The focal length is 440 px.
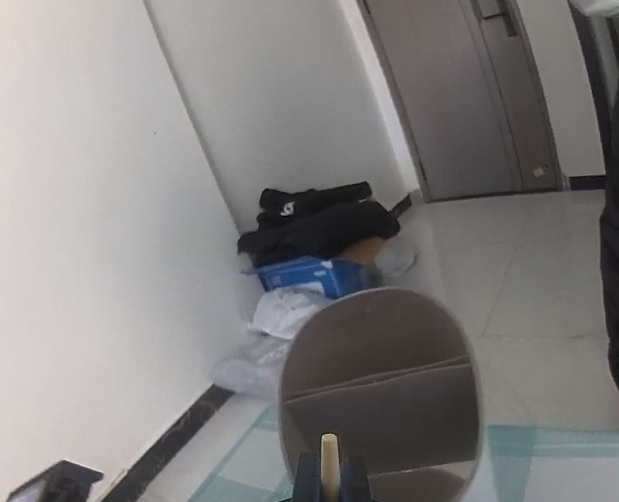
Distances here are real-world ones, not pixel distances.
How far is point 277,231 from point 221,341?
38.4cm

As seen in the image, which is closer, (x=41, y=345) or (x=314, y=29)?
(x=41, y=345)

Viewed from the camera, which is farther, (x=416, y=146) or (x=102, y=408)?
(x=416, y=146)

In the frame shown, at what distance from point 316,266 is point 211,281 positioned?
1.076 feet

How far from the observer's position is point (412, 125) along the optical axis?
2474 millimetres

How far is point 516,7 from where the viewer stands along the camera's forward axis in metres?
1.83

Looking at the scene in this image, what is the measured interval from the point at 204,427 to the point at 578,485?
45.39 inches

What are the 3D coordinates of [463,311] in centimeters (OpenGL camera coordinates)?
(48.1, -17.8, -131.4)

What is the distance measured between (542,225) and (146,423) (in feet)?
5.68

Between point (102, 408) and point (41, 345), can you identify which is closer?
point (41, 345)

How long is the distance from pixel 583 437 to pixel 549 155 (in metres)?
2.21

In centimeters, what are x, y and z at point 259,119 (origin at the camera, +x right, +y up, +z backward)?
(-19.1, 51.4, -164.9)

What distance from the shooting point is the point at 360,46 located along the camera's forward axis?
7.705ft

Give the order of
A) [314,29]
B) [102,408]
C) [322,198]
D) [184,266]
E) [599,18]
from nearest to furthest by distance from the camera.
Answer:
1. [599,18]
2. [102,408]
3. [184,266]
4. [322,198]
5. [314,29]

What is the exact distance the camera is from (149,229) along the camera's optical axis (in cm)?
119.8

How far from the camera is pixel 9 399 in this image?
0.81m

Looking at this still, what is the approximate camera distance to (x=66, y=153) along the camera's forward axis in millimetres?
1017

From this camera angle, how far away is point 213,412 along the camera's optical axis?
4.131ft

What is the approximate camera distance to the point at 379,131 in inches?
94.71

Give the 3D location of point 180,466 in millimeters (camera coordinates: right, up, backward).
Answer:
(-366, -575, -1070)

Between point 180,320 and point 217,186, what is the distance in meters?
0.45

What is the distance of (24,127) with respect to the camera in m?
0.93

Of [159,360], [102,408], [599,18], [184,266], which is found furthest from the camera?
[184,266]
